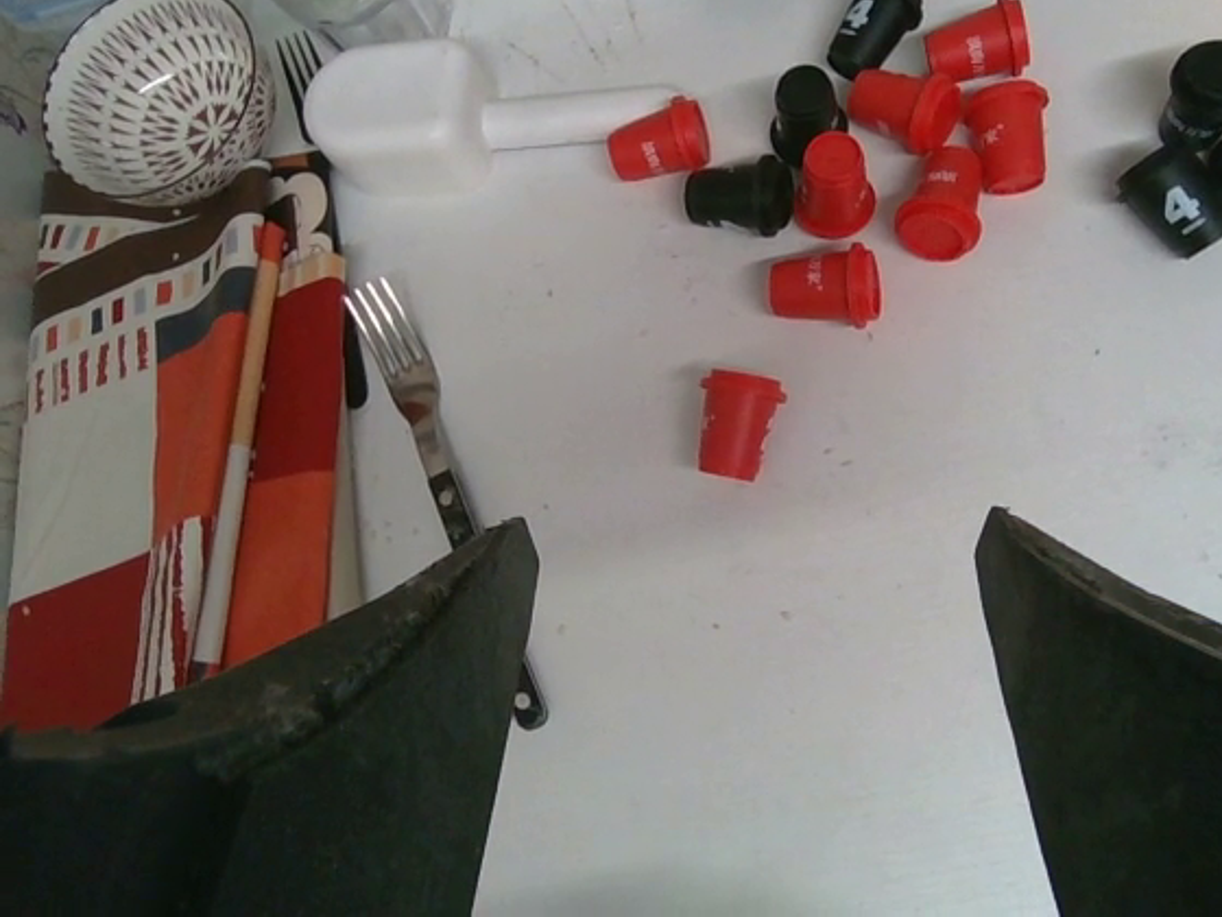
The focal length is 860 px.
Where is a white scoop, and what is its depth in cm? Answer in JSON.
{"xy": [409, 121], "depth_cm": 39.8}
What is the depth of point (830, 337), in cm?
37.9
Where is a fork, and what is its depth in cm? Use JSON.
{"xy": [376, 306], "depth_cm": 41.6}
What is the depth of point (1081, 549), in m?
0.337
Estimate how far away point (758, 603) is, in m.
0.351
